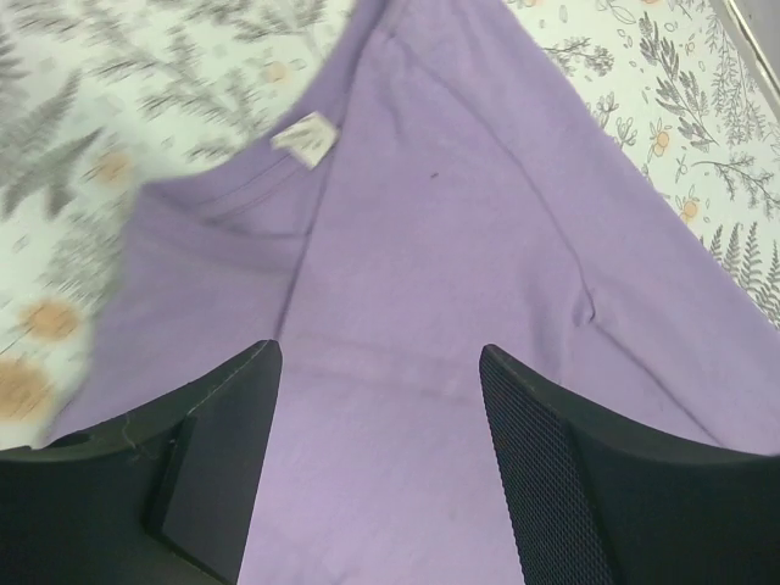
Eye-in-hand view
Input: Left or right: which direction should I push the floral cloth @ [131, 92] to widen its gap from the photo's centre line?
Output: left
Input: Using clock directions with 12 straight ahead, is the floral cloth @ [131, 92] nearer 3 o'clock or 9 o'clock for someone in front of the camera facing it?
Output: 3 o'clock
